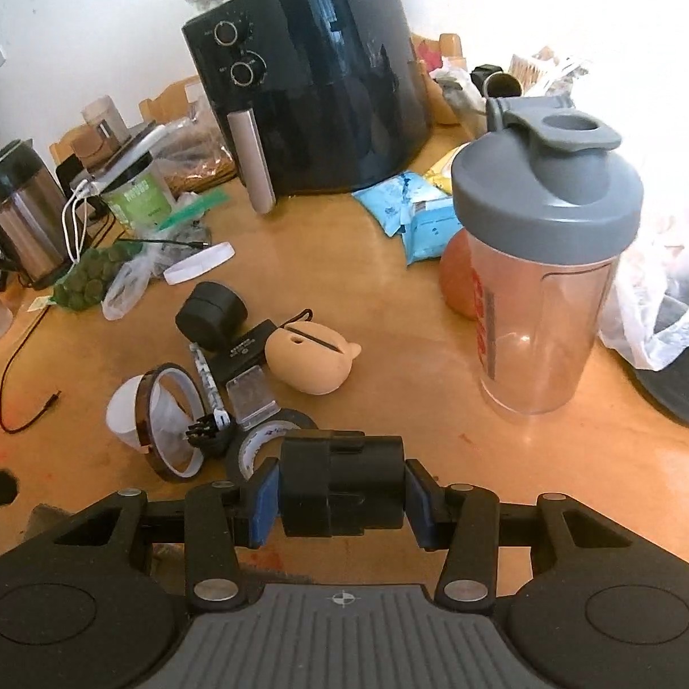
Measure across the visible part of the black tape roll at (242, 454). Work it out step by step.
Actual size ≈ 6.9 cm
Opposite edges: (225, 468), (301, 412)
Size in pixels = √((301 − 225)² + (468 − 412)²) = 94 px
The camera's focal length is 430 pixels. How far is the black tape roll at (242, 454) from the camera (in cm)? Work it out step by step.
Depth = focal length × actual size / size in pixels = 430 × 6.9 / 94 = 31.6 cm
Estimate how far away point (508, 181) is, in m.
0.149
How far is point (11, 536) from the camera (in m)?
0.321
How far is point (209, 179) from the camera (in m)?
0.653
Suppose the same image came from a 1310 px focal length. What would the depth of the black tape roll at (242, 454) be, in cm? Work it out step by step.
Depth = focal length × actual size / size in pixels = 1310 × 6.9 / 94 = 96.2 cm
